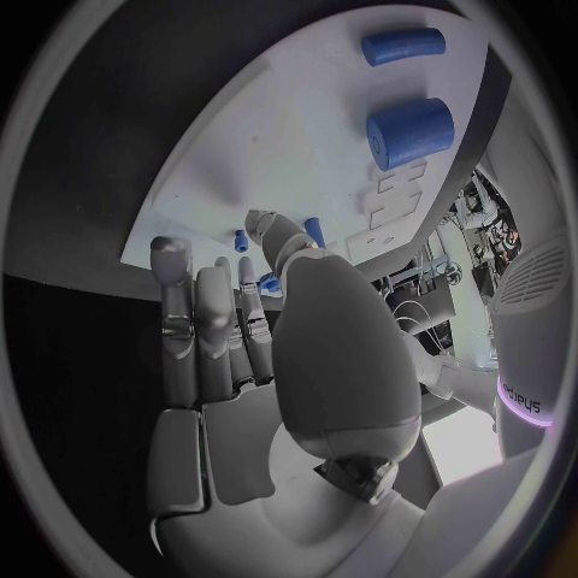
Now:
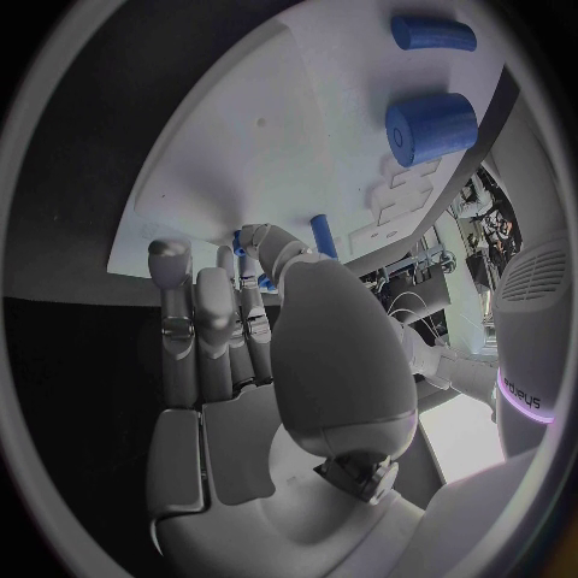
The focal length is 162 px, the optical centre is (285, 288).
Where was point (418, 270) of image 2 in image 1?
[423, 280]
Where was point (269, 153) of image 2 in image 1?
[263, 164]
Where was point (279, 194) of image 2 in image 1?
[274, 198]
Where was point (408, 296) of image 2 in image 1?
[411, 305]
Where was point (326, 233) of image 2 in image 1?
[319, 237]
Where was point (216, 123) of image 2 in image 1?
[220, 141]
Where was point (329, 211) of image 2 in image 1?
[321, 215]
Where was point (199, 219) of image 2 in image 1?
[206, 218]
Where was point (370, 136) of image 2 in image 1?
[354, 146]
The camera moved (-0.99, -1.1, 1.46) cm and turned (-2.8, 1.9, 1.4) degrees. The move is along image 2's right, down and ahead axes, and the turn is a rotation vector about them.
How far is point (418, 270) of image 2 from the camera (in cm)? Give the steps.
In image 1: (423, 280)
Lens distortion: too large to triangulate
Depth ≈ 122.6 cm
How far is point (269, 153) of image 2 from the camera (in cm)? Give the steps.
In image 1: (263, 164)
Lens distortion: too large to triangulate
Depth ≈ 6.9 cm
